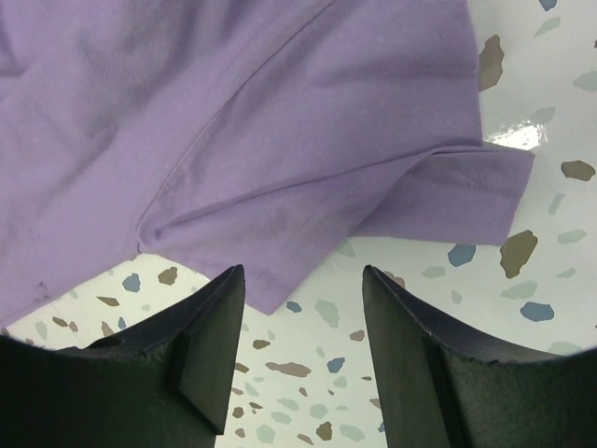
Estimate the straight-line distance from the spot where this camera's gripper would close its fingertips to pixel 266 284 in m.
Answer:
0.080

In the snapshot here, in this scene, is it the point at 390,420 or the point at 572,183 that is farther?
the point at 572,183

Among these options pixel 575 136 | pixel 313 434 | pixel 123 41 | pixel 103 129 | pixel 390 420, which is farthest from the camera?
pixel 313 434

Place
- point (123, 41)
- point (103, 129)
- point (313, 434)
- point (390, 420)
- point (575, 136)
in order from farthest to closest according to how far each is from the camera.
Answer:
point (313, 434), point (103, 129), point (123, 41), point (575, 136), point (390, 420)

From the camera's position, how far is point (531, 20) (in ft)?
0.468

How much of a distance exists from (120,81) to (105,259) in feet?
0.392

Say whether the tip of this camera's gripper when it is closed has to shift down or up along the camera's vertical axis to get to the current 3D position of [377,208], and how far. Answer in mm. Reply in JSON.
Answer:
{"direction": "up", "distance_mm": 29}

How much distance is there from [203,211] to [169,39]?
0.091 meters

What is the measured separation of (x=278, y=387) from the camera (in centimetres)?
25.9

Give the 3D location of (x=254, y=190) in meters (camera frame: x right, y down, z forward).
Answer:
(-0.029, -0.021, 0.203)

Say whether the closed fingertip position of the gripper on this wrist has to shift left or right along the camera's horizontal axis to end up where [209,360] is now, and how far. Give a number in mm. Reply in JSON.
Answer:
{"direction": "left", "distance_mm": 23}

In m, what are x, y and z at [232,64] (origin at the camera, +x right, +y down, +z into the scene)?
(-0.036, -0.080, 0.177)

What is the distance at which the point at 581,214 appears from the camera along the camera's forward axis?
166 mm

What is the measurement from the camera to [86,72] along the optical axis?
19.7 centimetres

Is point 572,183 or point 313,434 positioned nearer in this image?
point 572,183

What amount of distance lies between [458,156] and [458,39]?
4.9 centimetres

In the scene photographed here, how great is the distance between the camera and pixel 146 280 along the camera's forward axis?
24.8cm

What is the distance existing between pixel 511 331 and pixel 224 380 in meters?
0.163

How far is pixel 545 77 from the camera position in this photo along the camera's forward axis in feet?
0.489

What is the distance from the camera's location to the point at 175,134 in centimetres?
20.0

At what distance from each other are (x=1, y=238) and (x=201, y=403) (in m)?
0.270

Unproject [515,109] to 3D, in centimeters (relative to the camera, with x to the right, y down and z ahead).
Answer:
(9.0, -5.2, 15.6)

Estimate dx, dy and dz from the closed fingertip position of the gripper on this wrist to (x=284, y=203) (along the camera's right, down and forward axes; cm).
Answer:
(-1.0, -3.2, 4.9)

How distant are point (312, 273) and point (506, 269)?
0.337ft

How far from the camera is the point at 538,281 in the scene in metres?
0.183

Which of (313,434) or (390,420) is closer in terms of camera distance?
(390,420)

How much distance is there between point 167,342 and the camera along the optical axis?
71 millimetres
